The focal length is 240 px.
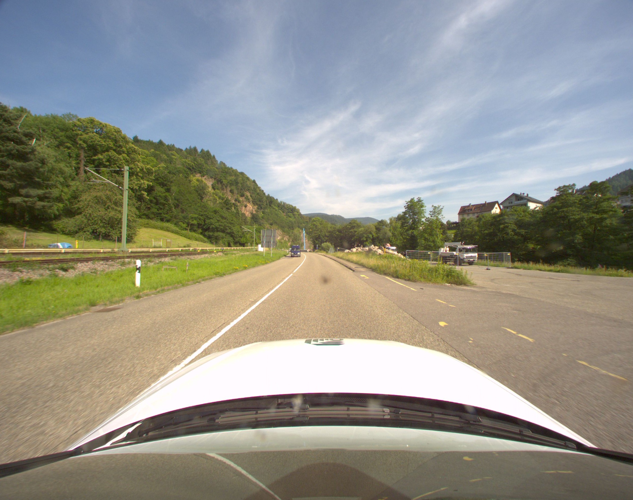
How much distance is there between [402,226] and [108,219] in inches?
2383

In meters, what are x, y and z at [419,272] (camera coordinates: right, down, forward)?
(5.35, 1.29, 12.81)

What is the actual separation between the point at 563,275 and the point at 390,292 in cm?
2413

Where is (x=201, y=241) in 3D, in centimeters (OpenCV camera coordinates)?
(-3823, -212, 7598)

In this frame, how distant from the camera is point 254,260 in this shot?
27008 millimetres

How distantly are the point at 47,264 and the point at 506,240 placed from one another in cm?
9955

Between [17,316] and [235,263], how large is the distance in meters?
16.5

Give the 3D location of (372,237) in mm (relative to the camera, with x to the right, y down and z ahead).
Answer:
(16567, -3419, 75625)

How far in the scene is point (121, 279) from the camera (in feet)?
35.6

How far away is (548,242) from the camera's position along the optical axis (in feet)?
204

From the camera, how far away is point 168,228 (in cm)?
7317

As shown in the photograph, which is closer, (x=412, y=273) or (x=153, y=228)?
(x=412, y=273)

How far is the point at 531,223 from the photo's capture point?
72904 millimetres

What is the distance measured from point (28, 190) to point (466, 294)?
53.0 meters

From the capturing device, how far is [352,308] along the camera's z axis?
6.18 metres

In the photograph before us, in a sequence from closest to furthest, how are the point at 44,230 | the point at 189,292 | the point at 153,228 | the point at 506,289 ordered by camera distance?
the point at 189,292
the point at 506,289
the point at 44,230
the point at 153,228

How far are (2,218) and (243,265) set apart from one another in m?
45.1

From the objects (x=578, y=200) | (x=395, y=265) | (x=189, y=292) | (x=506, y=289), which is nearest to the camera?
(x=189, y=292)

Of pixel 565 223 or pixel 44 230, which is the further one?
pixel 565 223

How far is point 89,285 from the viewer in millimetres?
9126

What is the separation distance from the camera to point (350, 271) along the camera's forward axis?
16.7 meters

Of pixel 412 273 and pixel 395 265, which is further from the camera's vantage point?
pixel 395 265

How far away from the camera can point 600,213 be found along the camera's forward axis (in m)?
59.5
